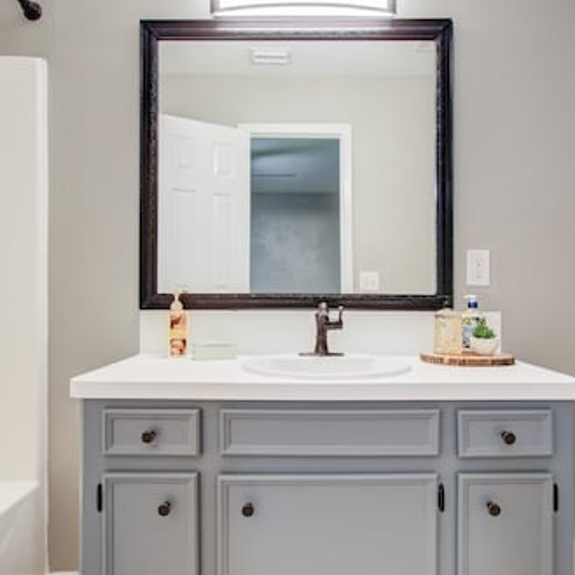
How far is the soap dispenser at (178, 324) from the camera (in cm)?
190.0
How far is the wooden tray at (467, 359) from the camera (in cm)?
175.4
